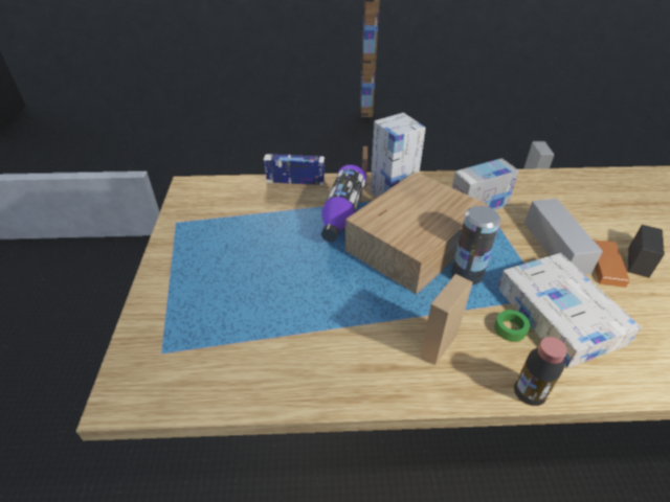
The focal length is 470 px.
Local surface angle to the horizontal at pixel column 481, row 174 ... 0 deg
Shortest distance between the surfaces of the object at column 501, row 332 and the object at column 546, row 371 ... 6.1 cm
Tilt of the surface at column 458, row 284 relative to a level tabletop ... 0 deg
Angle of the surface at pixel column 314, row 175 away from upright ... 0 deg
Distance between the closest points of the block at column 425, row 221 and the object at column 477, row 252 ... 1.2 cm
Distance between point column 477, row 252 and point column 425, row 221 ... 11.0 cm
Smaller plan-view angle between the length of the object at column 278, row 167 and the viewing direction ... 85 deg
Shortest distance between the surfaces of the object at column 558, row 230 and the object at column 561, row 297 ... 0.6 cm
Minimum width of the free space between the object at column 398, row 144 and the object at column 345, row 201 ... 1.0 cm
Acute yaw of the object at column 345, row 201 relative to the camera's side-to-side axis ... 76 deg
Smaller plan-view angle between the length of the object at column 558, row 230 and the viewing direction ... 9 deg
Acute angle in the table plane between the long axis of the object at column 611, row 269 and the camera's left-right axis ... 79 deg
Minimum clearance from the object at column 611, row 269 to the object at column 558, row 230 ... 0.9 cm
